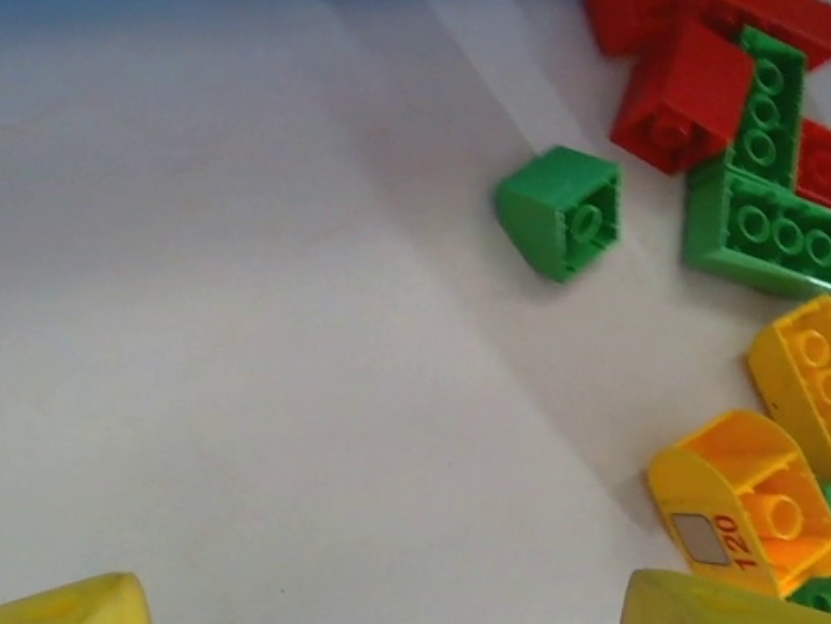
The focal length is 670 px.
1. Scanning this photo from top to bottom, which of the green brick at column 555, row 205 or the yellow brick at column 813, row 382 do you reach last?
the yellow brick
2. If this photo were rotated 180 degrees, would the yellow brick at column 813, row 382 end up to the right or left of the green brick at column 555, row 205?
left
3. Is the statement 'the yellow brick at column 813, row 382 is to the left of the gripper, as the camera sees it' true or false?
false
